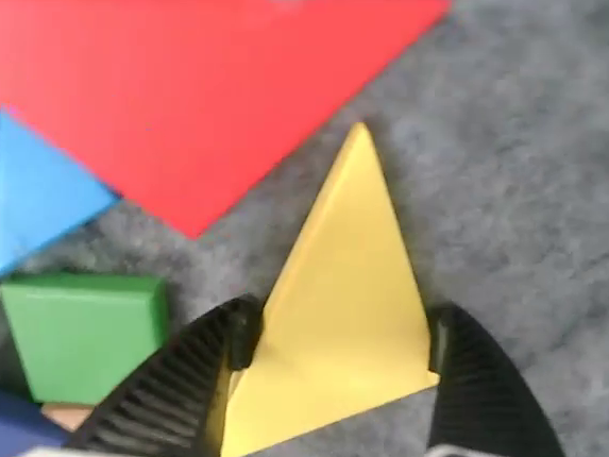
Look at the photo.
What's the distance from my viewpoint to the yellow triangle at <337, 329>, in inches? The yellow triangle at <337, 329> lies at roughly 4.4in from the camera.
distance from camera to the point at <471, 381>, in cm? From the lens, the point at <471, 381> is about 9.3cm away.
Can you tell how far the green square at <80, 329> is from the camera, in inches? The depth of the green square at <80, 329> is 4.3in.
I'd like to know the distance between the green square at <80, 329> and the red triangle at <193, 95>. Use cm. The green square at <80, 329> and the red triangle at <193, 95> sit about 6.1cm from each other.
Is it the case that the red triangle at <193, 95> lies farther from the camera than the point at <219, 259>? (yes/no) no
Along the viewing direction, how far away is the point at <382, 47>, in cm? Seen from the camera, the point at <382, 47> lies at a depth of 8.7cm.
